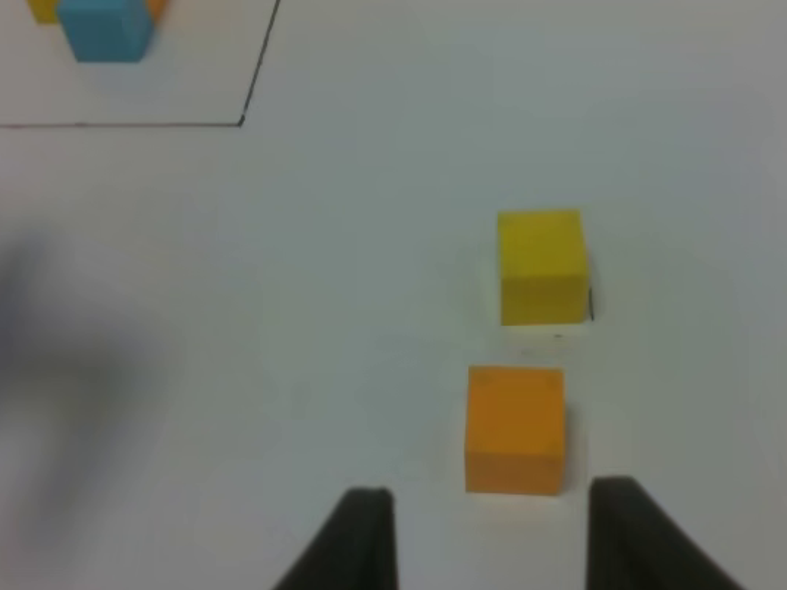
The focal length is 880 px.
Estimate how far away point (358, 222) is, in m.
0.478
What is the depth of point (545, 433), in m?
0.358
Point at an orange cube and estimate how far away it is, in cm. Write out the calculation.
Pixel: (517, 426)
Endpoints: (513, 494), (518, 368)
Apparent size = √((518 - 513)² + (494 - 368)²) = 126 px
Real size ≈ 5.4 cm
Distance from the camera = focal length · real size / apparent size = 880 · 5.4 / 126 = 37.7 cm
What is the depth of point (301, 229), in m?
0.475
